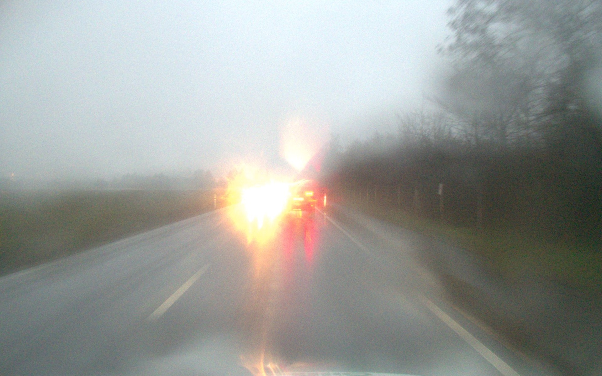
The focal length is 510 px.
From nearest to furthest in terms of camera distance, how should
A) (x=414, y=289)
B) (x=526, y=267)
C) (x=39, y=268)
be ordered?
1. (x=414, y=289)
2. (x=39, y=268)
3. (x=526, y=267)

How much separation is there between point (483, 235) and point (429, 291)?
12443mm

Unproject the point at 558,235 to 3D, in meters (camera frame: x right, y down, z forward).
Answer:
(7.99, 1.52, 16.01)

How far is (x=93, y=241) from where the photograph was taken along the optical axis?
52.0 ft

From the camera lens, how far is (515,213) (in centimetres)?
1783

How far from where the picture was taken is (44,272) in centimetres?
1000

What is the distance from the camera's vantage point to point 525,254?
12864mm

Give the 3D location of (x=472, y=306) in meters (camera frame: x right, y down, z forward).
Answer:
(2.29, 1.60, 6.97)

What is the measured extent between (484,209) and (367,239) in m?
6.13

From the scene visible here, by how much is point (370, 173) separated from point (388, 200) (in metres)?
7.66

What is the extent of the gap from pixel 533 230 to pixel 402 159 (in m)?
24.4

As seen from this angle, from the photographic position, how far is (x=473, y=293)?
7.70 m

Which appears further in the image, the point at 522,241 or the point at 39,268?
the point at 522,241

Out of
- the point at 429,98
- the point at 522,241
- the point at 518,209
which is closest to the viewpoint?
the point at 522,241

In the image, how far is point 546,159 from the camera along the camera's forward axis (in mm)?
17835

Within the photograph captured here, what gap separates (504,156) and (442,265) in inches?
497

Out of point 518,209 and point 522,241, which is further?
point 518,209

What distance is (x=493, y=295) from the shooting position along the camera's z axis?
8.00 meters

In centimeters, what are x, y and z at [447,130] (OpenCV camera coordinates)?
(1034, -382, 3703)

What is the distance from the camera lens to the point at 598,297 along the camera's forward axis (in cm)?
849

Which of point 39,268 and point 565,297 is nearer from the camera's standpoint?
point 565,297

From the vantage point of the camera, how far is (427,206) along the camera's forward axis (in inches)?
1084

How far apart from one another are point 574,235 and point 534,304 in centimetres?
845
